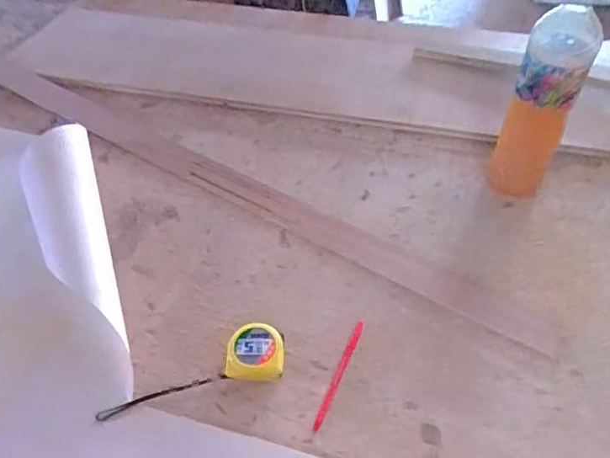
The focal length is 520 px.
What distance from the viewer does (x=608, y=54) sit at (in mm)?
959

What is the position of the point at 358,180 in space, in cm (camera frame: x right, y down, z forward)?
(8.7, -7.8, 82.8)

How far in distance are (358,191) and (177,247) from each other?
0.286m

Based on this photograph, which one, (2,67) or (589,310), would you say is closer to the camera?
(589,310)

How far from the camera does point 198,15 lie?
1.260m

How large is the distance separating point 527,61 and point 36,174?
28.39 inches

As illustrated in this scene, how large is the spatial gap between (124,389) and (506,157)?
0.600 metres

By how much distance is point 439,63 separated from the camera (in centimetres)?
100.6

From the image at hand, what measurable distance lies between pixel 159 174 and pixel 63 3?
0.748 m

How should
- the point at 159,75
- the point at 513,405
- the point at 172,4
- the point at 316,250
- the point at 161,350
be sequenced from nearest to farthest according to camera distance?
the point at 513,405 < the point at 161,350 < the point at 316,250 < the point at 159,75 < the point at 172,4

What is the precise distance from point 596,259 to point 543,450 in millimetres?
291

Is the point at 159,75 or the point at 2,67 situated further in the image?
the point at 159,75

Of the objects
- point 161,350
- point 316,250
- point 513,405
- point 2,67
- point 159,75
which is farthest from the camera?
point 159,75

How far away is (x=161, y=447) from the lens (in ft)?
1.853

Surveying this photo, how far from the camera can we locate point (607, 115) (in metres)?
0.867

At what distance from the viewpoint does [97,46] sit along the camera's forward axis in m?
1.299

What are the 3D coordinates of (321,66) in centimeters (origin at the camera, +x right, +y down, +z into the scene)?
(3.4, -32.8, 104.7)

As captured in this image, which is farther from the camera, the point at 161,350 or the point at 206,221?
the point at 206,221

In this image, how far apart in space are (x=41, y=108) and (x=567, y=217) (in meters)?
0.952

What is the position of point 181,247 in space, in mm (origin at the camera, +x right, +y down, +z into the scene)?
(-179, 26, 761)

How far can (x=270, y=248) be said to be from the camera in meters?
0.746

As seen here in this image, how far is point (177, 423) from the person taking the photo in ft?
1.889

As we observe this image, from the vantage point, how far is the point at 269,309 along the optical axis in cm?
67.9
